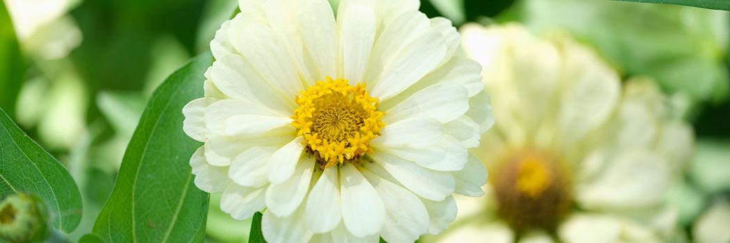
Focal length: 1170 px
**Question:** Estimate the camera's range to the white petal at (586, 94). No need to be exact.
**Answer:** Approx. 32 centimetres.

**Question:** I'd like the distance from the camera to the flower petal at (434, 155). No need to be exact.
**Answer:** Approx. 22 centimetres.

